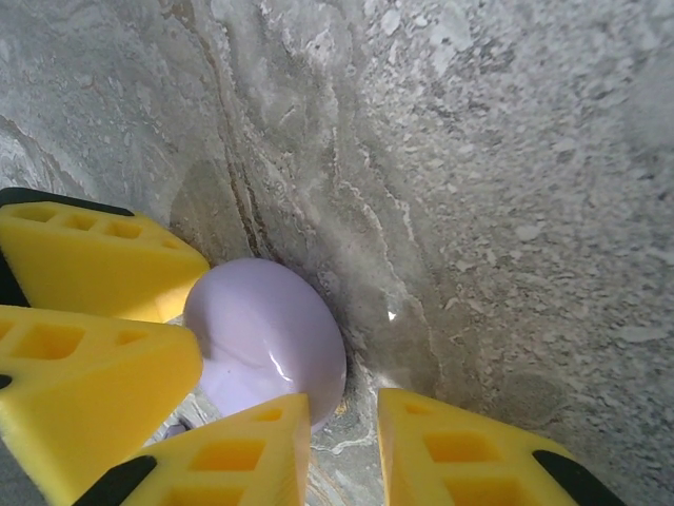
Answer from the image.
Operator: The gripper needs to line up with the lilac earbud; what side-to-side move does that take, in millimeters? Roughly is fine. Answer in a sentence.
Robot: Taken left-right from the claw, the lilac earbud is located 17 mm to the left.
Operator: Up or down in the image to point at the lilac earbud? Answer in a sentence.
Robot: In image space, the end effector points at the lilac earbud after moving up.
